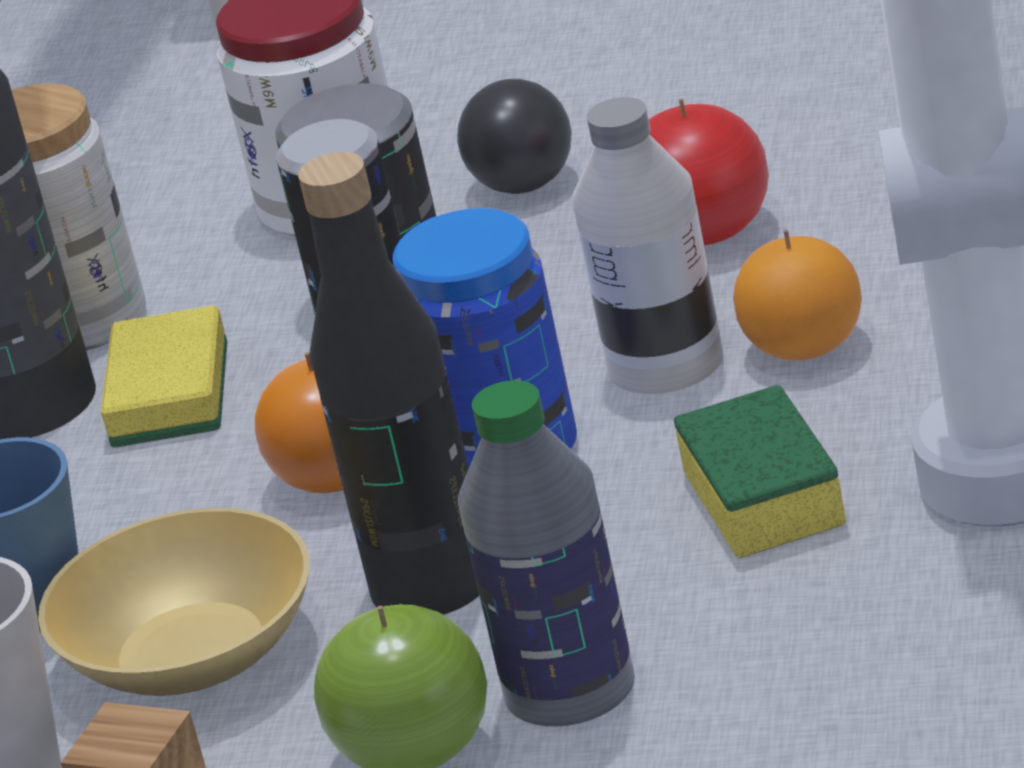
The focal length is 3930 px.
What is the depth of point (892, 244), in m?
2.076
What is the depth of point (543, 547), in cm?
172.3
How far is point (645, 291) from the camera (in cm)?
196.3
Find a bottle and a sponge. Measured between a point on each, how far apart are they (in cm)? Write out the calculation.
Bottle: pixel (385, 401), depth ≈ 180.1 cm
Sponge: pixel (760, 471), depth ≈ 185.8 cm
Offset in the image plane ≈ 17.9 cm
Depth offset = 185.8 - 180.1 = 5.7 cm
Total distance = sqrt(offset in the image plane^2 + depth offset^2) = sqrt(17.9^2 + 5.7^2) = 18.8 cm
